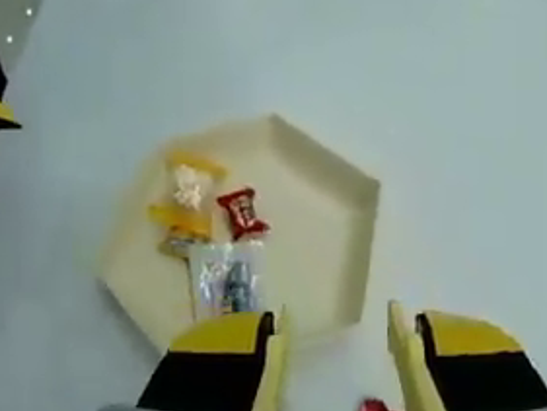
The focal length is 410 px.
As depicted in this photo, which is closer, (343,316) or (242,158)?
(343,316)

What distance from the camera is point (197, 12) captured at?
535 mm

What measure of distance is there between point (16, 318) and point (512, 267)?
1.351 ft

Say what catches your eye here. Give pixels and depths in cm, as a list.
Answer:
- tray (328, 213): 32.5 cm
- white oval table (512, 86): 39.9 cm

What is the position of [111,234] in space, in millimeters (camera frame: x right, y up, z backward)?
(-127, -26, -307)

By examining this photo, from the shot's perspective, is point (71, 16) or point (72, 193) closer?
point (72, 193)

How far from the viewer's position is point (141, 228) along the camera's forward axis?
326 mm

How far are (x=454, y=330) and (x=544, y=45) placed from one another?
0.54m

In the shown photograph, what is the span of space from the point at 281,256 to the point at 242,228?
0.116 ft

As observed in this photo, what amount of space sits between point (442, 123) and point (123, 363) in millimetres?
357

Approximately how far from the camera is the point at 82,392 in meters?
0.26

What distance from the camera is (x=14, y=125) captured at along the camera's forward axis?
29.3cm

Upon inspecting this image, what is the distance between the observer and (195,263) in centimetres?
29.9

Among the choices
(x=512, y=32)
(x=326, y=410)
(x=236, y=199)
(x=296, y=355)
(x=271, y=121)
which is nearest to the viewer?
(x=326, y=410)

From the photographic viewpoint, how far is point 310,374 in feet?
0.86

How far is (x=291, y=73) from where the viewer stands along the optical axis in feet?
1.44

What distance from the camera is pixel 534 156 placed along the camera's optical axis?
0.34 meters

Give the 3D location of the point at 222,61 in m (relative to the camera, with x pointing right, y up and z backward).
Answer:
(-0.063, 0.166, -0.461)
